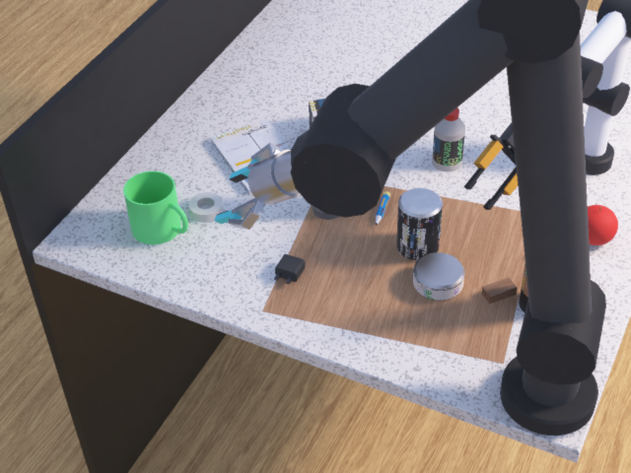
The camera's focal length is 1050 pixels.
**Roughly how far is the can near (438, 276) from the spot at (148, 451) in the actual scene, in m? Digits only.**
1.08

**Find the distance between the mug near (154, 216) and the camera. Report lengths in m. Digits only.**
1.81

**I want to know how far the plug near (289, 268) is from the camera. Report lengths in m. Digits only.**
1.77

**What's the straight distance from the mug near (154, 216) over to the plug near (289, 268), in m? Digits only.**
0.25

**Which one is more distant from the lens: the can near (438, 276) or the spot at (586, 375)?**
can near (438, 276)

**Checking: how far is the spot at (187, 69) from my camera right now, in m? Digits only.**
2.16

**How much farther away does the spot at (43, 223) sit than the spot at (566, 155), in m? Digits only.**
0.62

